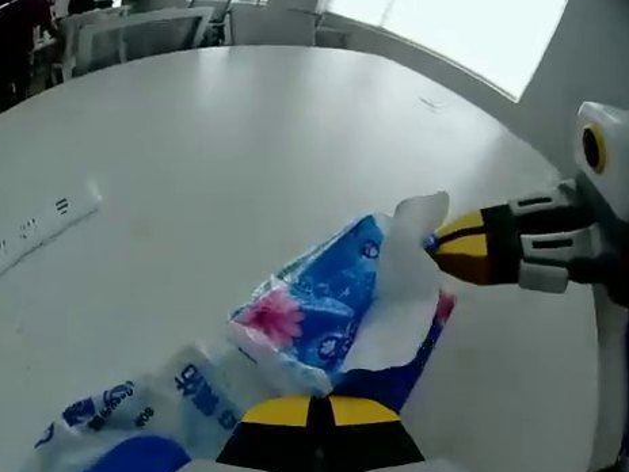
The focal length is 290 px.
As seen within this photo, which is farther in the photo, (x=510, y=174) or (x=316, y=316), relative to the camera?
(x=510, y=174)

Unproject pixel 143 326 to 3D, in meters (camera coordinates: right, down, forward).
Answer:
(-0.118, 0.058, 0.164)

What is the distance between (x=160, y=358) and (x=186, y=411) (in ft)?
0.141

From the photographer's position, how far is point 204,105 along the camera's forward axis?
1.310 feet

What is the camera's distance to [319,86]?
22.26 inches

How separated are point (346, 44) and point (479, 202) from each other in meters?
2.361

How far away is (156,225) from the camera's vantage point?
224mm

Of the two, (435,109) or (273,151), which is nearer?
(273,151)

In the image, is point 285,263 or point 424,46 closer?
point 285,263

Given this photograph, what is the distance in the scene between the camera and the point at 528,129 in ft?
4.612

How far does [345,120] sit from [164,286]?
385mm

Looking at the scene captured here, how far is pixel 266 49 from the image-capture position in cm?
77.4

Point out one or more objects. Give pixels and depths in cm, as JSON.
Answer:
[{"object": "tissue pack", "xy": [319, 320], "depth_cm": 13.1}, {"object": "white tissue", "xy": [399, 286], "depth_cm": 13.3}, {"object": "white tabletop", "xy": [212, 144], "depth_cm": 32.3}]

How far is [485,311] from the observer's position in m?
0.237

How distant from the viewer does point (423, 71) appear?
5.837ft

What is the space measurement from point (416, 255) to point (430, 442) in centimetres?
13.3

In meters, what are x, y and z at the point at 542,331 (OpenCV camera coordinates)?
(0.255, 0.102, 0.234)

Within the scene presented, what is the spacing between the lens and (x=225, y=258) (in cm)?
21.8
